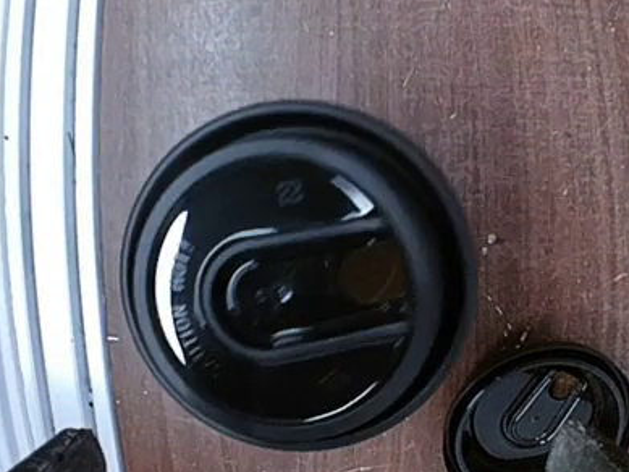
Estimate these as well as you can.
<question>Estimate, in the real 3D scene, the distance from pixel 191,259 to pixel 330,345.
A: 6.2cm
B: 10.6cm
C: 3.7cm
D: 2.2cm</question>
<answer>C</answer>
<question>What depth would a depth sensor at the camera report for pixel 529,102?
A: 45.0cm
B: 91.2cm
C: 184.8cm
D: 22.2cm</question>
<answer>D</answer>
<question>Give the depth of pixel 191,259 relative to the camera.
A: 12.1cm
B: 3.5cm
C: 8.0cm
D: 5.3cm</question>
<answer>A</answer>
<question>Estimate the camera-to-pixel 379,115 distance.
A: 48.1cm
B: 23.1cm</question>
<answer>B</answer>
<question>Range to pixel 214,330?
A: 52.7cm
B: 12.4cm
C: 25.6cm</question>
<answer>B</answer>
